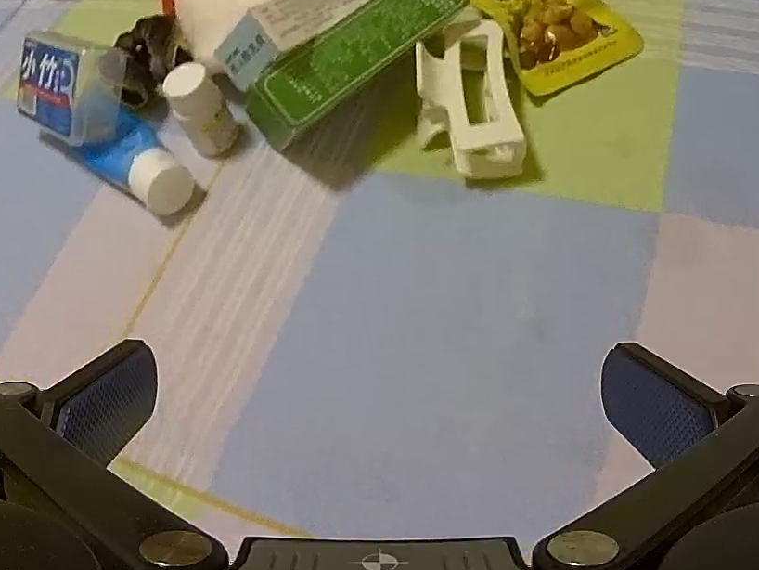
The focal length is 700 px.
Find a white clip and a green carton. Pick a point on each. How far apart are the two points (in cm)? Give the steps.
White clip: at (485, 148), depth ≈ 30.5 cm
Green carton: at (352, 52), depth ≈ 32.3 cm
Difference across the image ≈ 7.6 cm
Depth difference = 32.3 - 30.5 = 1.8 cm
Distance = √(difference across the image² + depth difference²) = √(7.6² + 1.8²) = 7.8 cm
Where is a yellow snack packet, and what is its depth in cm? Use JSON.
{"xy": [563, 35], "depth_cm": 35.2}
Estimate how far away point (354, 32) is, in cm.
32.5
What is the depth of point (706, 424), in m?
0.089
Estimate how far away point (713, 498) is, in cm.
6.4
